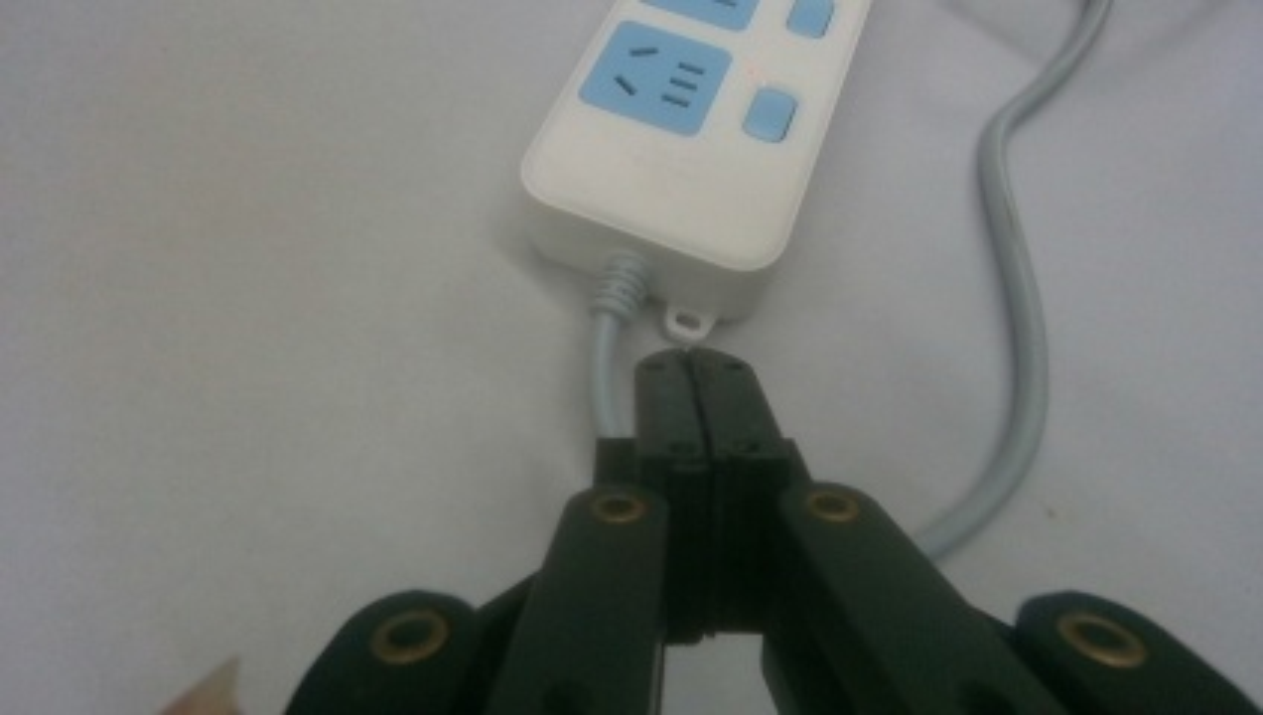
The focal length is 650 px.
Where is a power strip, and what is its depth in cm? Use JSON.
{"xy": [671, 153], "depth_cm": 16.6}
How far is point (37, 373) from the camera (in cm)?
16.4
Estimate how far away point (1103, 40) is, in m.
0.233
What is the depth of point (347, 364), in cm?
16.9
